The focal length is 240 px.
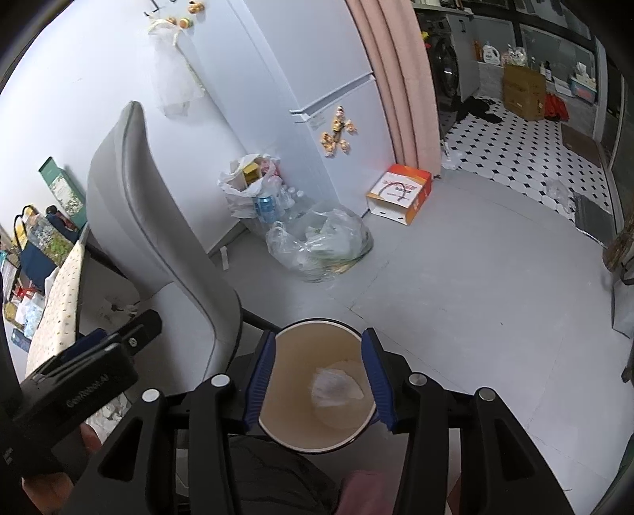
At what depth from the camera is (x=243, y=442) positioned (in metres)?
0.30

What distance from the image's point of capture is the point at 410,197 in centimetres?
92.8

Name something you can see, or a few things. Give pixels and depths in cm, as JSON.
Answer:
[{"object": "crumpled white scrap", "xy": [335, 386], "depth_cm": 56.4}, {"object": "orange-and-white carton", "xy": [400, 192], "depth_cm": 95.9}, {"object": "pink curtain", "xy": [396, 71], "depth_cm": 66.5}, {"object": "white bag", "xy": [246, 190], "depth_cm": 91.2}, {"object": "refrigerator", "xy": [329, 79], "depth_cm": 62.8}]

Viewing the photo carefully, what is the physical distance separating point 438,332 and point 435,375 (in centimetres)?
14.7

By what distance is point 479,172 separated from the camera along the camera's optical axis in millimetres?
1007

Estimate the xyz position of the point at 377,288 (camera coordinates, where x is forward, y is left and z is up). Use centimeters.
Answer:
(88.6, -22.7, -6.1)

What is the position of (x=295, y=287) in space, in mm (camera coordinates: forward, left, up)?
(1017, 90, -67)

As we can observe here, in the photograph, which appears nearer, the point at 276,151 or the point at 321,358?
the point at 321,358

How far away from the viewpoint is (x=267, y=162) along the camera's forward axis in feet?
3.21

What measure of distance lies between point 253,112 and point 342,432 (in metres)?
1.06

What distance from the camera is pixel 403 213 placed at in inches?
37.95

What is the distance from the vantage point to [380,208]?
1.04 meters

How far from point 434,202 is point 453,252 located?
0.29 metres

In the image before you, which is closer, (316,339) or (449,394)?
(449,394)

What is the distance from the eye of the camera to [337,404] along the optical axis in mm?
543

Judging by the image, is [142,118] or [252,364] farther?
[142,118]

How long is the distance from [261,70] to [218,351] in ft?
2.59

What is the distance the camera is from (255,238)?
128.3 centimetres
